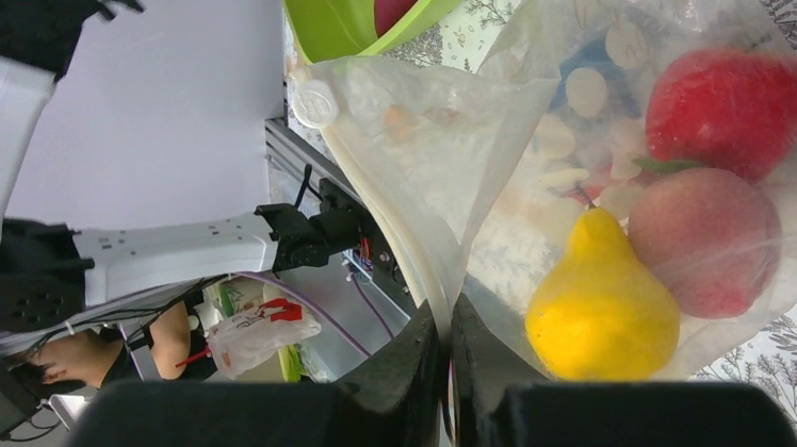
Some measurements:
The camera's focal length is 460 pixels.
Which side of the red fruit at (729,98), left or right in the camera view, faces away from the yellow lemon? Right.
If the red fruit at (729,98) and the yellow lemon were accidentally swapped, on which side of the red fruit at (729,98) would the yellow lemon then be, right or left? Right.
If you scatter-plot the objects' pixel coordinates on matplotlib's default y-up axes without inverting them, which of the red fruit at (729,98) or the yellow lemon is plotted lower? The red fruit.
